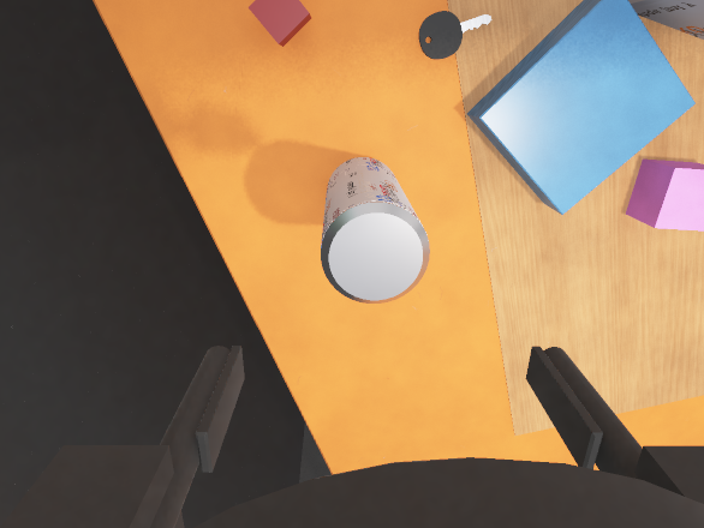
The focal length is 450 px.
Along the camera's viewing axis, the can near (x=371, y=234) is twenty-one centimetres out.
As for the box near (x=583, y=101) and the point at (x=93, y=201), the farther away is the point at (x=93, y=201).
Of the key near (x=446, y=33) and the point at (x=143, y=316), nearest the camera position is the key near (x=446, y=33).
